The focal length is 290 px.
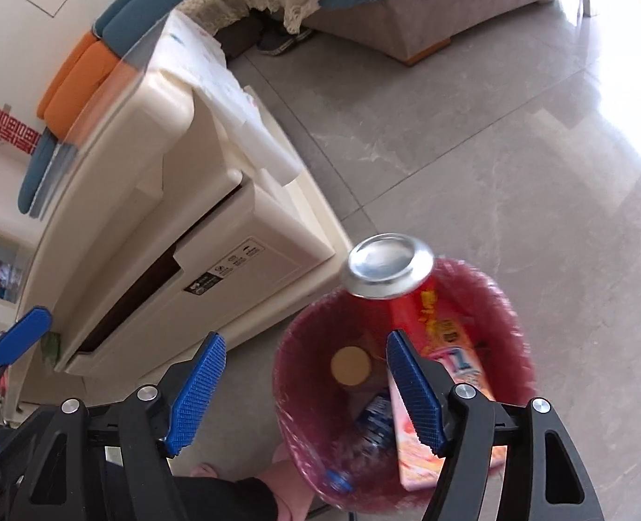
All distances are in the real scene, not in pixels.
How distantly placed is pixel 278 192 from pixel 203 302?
0.182 meters

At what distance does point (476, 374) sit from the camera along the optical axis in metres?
0.200

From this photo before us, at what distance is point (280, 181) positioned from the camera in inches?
10.85

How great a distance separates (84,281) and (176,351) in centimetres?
23.7

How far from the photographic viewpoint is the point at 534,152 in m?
0.416

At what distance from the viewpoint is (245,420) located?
1.668ft

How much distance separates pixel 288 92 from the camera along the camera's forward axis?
2.574ft

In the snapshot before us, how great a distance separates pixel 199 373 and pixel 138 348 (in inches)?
17.32

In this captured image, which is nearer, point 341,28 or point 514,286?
point 514,286

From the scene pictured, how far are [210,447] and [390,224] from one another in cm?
62.3

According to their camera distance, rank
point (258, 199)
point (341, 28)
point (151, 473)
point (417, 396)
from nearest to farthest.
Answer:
point (151, 473)
point (417, 396)
point (258, 199)
point (341, 28)

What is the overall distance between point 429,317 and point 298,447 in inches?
6.60

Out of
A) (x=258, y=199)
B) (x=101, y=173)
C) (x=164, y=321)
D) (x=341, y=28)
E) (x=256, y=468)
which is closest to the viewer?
(x=101, y=173)

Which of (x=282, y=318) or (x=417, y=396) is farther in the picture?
(x=282, y=318)

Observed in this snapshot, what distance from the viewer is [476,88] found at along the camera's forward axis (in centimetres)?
50.7

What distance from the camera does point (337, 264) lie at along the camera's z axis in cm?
41.5

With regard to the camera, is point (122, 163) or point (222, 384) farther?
point (222, 384)

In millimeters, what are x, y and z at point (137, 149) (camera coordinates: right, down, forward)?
(-115, -71, 144)

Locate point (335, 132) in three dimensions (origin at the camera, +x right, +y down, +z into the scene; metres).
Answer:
(0.038, -0.307, 0.640)

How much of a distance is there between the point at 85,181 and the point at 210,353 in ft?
0.498

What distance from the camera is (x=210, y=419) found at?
0.544 meters

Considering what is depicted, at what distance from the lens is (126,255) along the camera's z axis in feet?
0.908

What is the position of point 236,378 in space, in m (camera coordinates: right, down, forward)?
(-0.176, 0.250, 0.548)
